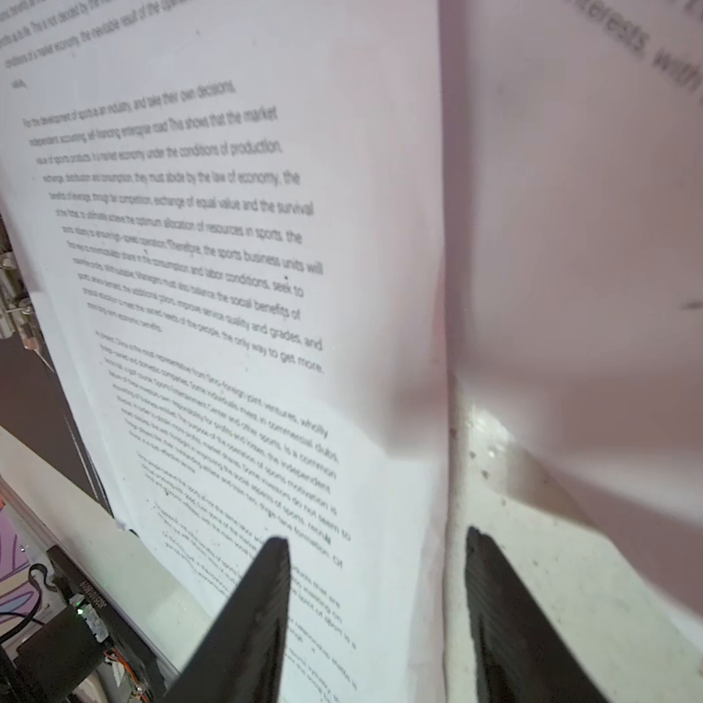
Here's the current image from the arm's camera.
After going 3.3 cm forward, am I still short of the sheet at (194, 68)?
yes
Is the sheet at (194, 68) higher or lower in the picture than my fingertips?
higher
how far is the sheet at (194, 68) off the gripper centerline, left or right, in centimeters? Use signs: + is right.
-4.0
